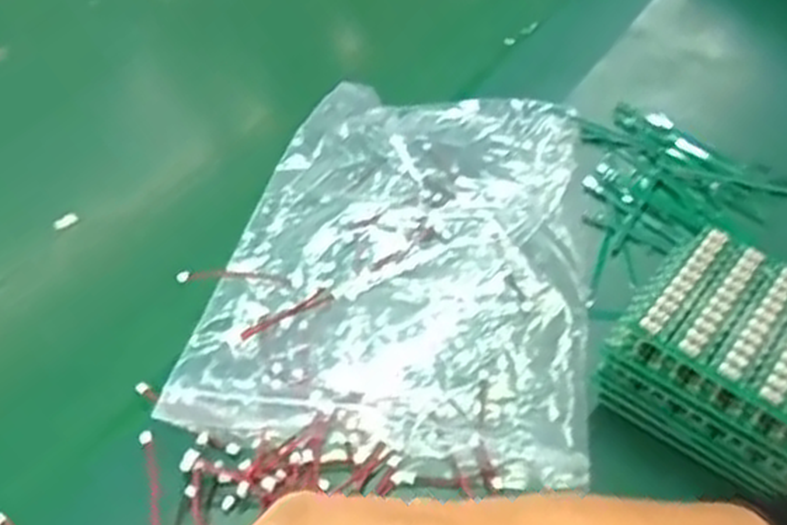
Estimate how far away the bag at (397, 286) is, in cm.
45.5
